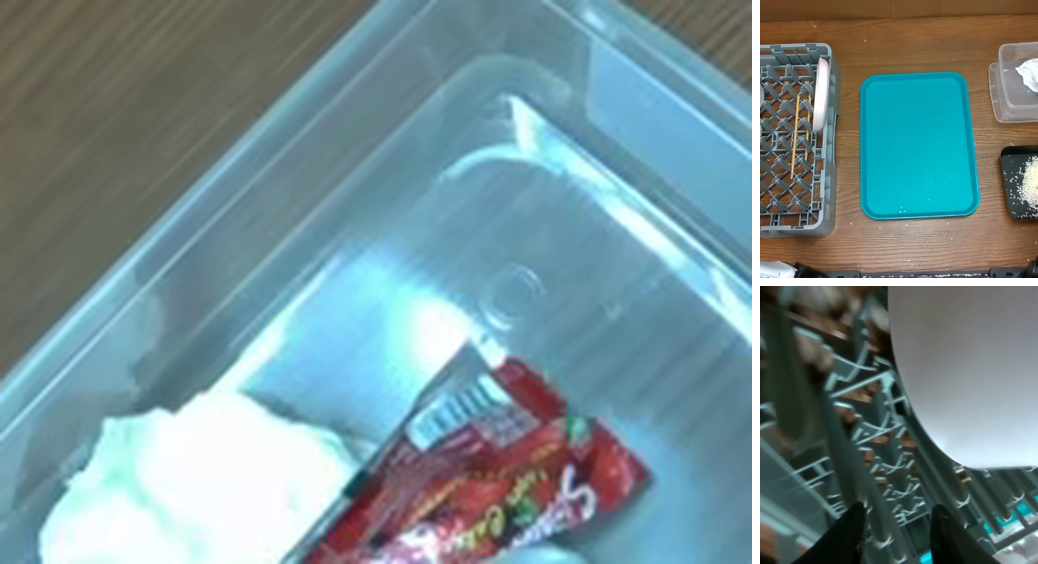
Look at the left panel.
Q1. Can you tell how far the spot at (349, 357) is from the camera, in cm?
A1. Approx. 43.0 centimeters.

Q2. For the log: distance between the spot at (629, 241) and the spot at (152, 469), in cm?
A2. Approx. 17.2 centimeters.

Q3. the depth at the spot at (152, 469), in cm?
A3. Approx. 39.4 centimeters.

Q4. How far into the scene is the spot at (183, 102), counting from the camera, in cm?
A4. Approx. 46.6 centimeters.

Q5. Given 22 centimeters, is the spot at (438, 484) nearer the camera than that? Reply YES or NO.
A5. NO.

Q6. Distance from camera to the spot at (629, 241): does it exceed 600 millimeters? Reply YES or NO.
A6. NO.

